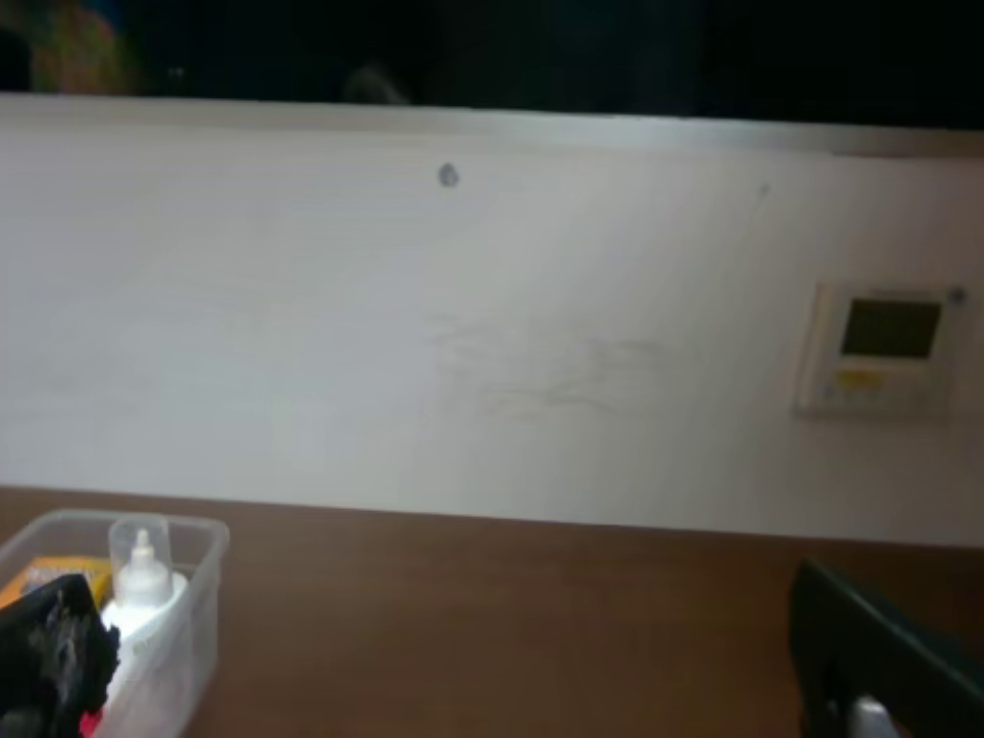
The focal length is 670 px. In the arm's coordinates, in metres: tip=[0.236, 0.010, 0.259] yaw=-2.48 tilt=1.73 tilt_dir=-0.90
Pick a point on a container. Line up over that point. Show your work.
Container: at (179, 669)
Going straight down, the gripper lands: below the image
Error right in the image: about -0.127 m
Error up in the image: about 0.236 m
Image right, in the arm's axes = (cos(yaw), sin(yaw)) = (cos(-2.48), sin(-2.48)) = (-0.789, -0.614)
Image up, in the arm's axes = (-sin(yaw), cos(yaw)) = (0.614, -0.789)
Move = error right * image right + error up * image up = -0.127 * (-0.789, -0.614) + 0.236 * (0.614, -0.789) = (0.245, -0.108) m
Goal = tip + move = (0.236, 0.010) + (0.245, -0.108) = (0.481, -0.098) m
Distance to move = sqrt(0.245^2 + (-0.108)^2) = 0.268 m
Lined up to begin with (within 0.02 m)? 0.268 >= 0.02, so no
